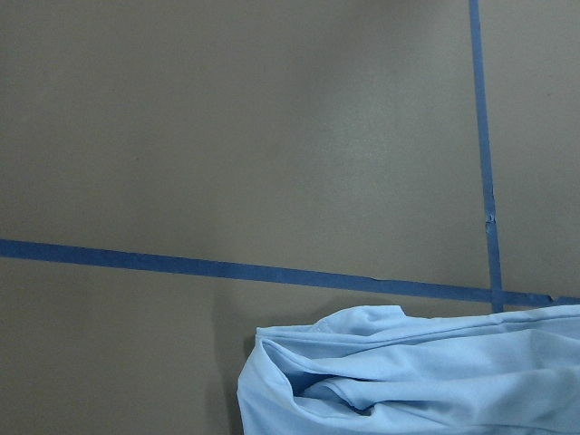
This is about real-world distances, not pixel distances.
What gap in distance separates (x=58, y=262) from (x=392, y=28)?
309 mm

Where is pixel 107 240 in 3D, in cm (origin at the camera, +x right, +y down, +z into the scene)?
(-11.1, 1.2, 25.6)

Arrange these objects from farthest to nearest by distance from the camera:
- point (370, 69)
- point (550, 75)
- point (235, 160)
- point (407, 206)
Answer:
point (550, 75)
point (370, 69)
point (407, 206)
point (235, 160)

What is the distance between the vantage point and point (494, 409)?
0.27 m

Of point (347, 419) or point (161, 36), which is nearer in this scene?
point (347, 419)

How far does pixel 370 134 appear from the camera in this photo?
322mm

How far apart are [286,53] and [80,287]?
0.719ft

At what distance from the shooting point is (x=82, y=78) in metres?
0.28

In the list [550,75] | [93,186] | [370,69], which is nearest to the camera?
[93,186]

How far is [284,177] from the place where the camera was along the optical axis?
29.5cm

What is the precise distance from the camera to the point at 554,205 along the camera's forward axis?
1.153 feet

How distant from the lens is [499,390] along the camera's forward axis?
27.0 cm

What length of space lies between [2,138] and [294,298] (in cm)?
20.7

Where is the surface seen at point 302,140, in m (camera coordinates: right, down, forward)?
(0.009, -0.058, 0.306)

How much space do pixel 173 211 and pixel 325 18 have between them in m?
0.20

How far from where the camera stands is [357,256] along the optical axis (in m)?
0.29

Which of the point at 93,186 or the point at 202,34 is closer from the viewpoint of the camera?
the point at 93,186

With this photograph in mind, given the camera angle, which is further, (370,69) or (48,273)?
(370,69)

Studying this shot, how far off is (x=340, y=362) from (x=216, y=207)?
0.12 meters

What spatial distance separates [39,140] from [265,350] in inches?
7.49

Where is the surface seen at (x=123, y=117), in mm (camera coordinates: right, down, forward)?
(-110, -68, 278)

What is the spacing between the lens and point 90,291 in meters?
0.25

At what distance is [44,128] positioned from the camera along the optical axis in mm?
264
